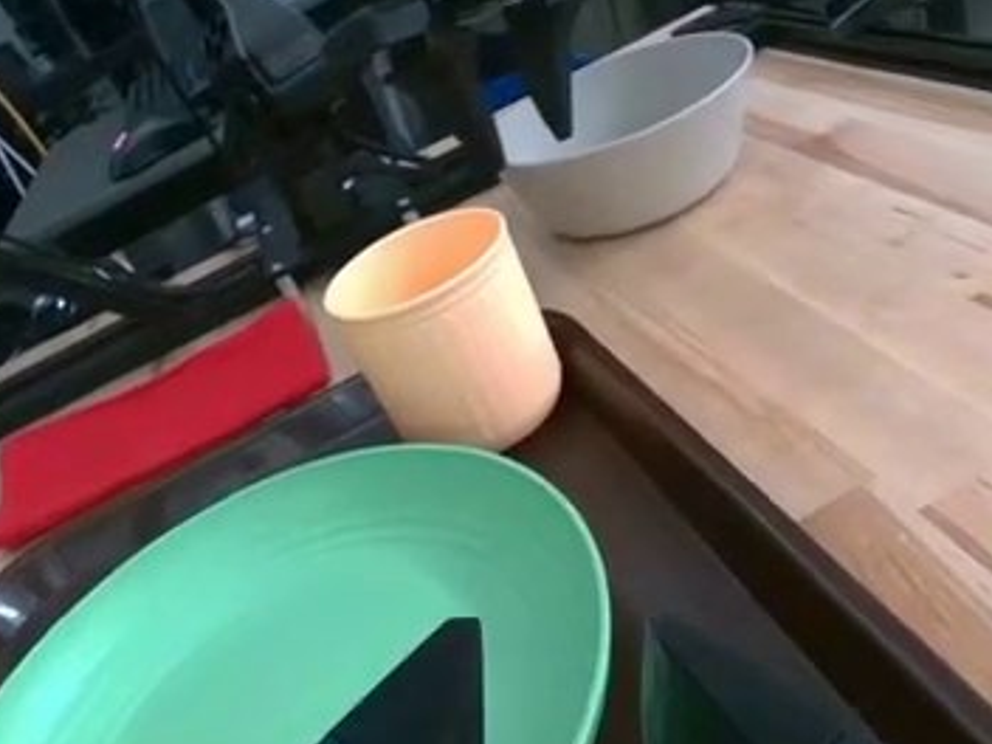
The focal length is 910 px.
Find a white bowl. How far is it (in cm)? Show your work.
Location: (607, 181)
Endpoints: (515, 189), (748, 89)
Span in the image = sqrt((748 - 515)**2 + (189 - 89)**2) = 254 px
Physical span ~ 14.1 cm
Depth = focal length * physical span / span in the image = 910 * 14.1 / 254 = 50.5 cm
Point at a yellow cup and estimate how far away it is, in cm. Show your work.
Location: (432, 305)
Endpoints: (364, 371), (535, 305)
Span in the image = sqrt((535 - 364)**2 + (371 - 305)**2) = 183 px
Physical span ~ 7.9 cm
Depth = focal length * physical span / span in the image = 910 * 7.9 / 183 = 39.3 cm
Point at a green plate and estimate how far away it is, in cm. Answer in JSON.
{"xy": [187, 680], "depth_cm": 37.8}
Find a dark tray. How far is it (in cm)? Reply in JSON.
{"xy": [714, 562], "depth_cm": 31.7}
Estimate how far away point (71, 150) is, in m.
1.30
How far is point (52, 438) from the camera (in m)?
0.64
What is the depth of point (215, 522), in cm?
40.5
